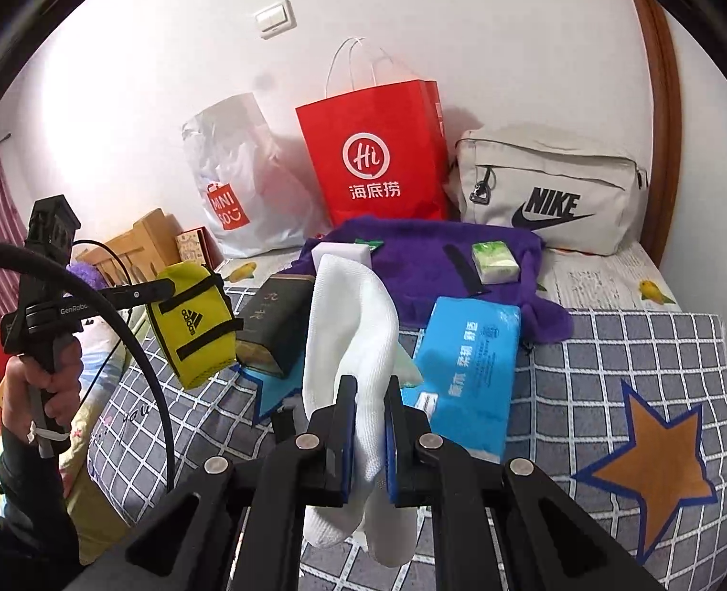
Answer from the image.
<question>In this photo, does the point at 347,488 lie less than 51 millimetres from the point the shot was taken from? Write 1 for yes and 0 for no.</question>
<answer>0</answer>
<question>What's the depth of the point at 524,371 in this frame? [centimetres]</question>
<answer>26.0</answer>
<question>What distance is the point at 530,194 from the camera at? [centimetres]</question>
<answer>38.3</answer>
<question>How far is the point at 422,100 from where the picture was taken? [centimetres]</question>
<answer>37.0</answer>
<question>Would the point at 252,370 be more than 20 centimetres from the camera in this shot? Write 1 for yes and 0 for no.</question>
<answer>1</answer>
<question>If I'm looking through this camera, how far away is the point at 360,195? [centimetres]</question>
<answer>51.7</answer>
